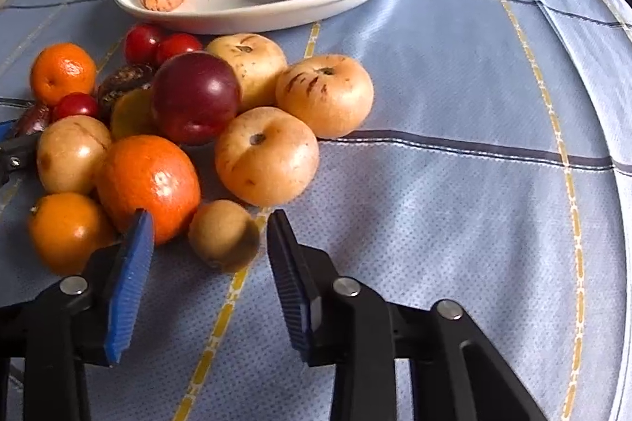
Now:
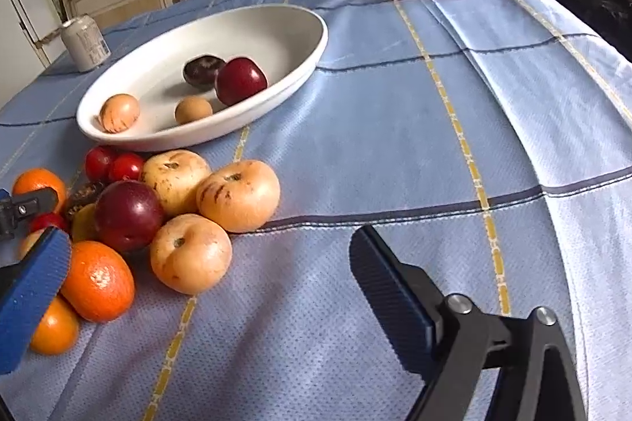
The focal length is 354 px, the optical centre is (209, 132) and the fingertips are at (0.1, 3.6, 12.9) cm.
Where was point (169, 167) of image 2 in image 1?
[241, 50]
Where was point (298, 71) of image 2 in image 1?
out of view
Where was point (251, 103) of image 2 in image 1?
out of view
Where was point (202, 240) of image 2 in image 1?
[291, 139]
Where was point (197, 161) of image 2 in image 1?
[273, 47]
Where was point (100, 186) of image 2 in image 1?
[148, 69]
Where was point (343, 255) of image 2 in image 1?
[438, 183]
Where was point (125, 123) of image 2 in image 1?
[171, 3]
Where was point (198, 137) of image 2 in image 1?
[266, 24]
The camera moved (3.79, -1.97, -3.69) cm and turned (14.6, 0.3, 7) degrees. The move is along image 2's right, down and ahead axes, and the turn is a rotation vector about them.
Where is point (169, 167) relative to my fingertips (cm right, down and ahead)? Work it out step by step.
Same point in image 1: (241, 50)
Lens distortion: small
Without the rotation = (241, 50) rotated by (-14.6, -0.3, -7) degrees = (234, 138)
Parallax in x = 234 - 169 = 65 px
Pixels from centre = 234 - 209 = 25 px
Depth = (focal length * move right - pixels from centre * move ahead) / parallax = (354 * 3.79 - 25 * (-3.69)) / 65 = (1341.66 - (-92.25)) / 65 = 1433.91 / 65 = 22.1 cm
Right of the camera = (x - centre x) * depth / focal length = (169 - 209) * 22.1 / 354 = -2.5 cm
Down from the camera = (y - centre y) * depth / focal length = (167 - 132) * 22.1 / 354 = 2.2 cm
Offset = (right, down, depth) - fingertips = (-2.5, 2.2, 22.1) - (0.1, 3.6, 12.9) = (-2.6, -1.4, 9.2) cm
Would closing now pinch that exact spot? no
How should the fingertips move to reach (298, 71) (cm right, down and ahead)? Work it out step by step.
Same point in image 1: out of view, so can't triangulate
Estimated depth ≈ 24.5 cm
Right of the camera ≈ 6.4 cm
Down from the camera ≈ -4.4 cm
Offset = (right, down, depth) - fingertips = (6.4, -4.4, 24.5) - (0.1, 3.6, 12.9) = (6.3, -8.0, 11.6) cm
Would closing now pinch that exact spot? no
